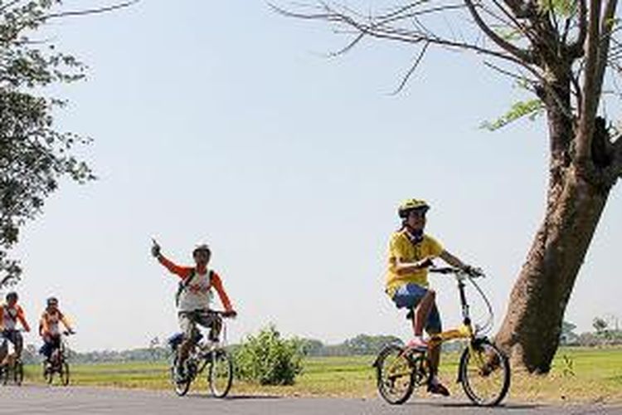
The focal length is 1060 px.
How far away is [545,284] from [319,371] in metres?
46.1

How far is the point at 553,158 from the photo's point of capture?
16062 millimetres

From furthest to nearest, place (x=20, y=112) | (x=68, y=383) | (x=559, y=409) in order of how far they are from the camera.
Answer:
1. (x=20, y=112)
2. (x=68, y=383)
3. (x=559, y=409)

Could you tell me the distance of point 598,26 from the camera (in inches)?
548

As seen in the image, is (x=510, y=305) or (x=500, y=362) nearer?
(x=500, y=362)

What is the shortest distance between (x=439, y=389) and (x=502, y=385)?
3.06 feet

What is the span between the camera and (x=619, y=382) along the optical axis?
13047mm

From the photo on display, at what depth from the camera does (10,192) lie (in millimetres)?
35250

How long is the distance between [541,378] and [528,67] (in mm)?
4543

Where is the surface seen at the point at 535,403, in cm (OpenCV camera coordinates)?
(225, 197, 1063)

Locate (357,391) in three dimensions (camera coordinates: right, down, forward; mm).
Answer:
(658, 2579, 14891)

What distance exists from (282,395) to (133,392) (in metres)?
2.77

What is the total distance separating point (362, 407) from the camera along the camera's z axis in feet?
34.5

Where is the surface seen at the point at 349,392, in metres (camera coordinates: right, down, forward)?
(0.54, 2.58, 14.81)

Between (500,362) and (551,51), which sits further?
(551,51)

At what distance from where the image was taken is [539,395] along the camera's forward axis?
12297 mm

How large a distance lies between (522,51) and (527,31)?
0.34 metres

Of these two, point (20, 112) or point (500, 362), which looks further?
point (20, 112)

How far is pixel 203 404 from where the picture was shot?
12.0m

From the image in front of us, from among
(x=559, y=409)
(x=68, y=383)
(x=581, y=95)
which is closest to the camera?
(x=559, y=409)

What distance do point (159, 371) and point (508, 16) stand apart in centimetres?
6593

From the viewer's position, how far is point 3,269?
35594 millimetres

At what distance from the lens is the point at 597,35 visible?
13883 millimetres
